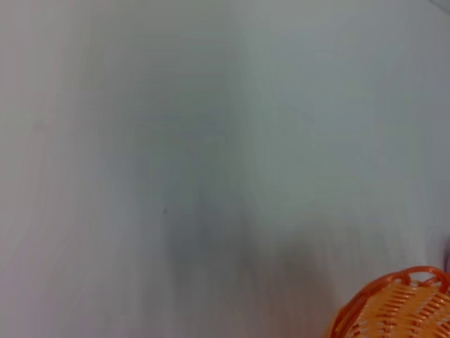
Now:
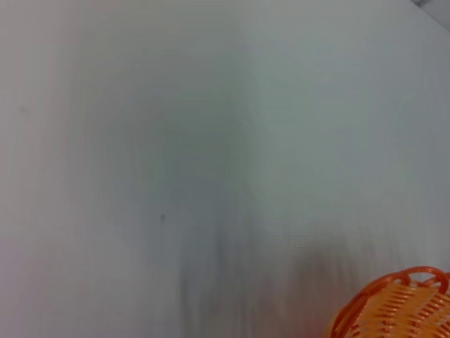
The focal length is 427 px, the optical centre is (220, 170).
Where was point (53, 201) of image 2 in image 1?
[68, 201]
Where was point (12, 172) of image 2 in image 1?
[31, 178]
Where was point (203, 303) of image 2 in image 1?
[201, 283]
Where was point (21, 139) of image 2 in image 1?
[37, 149]
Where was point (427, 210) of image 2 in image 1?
[412, 190]
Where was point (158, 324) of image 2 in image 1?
[162, 302]
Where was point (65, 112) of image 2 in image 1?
[73, 122]
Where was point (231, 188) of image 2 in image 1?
[224, 180]
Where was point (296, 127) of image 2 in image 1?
[283, 120]
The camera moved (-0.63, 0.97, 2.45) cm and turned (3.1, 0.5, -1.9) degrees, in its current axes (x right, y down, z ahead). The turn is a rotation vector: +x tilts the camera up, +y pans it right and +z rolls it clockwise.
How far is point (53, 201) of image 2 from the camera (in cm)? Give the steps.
In image 1: (68, 201)
Lens distortion: small
Corrected for the turn = (68, 201) rotated by (-3.1, -0.5, 1.9) degrees = (62, 219)
Parallax in y = 219 - 201 = 18 px
Pixels from centre = 219 - 170 = 49 px
Depth = (focal length * move down - pixels from centre * move ahead) / parallax = (427 * 0.97 - 49 * 2.45) / 18 = (414.19 - 120.05) / 18 = 294.14 / 18 = 16.3 cm
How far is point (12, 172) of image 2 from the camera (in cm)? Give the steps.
In image 1: (31, 178)
Lens distortion: small
Corrected for the turn = (31, 178) rotated by (-3.1, -0.5, 1.9) degrees = (26, 195)
Parallax in y = 195 - 172 = 23 px
Pixels from centre = 195 - 170 = 25 px
Depth = (focal length * move down - pixels from centre * move ahead) / parallax = (427 * 0.97 - 25 * 2.45) / 23 = (414.19 - 61.25) / 23 = 352.94 / 23 = 15.3 cm
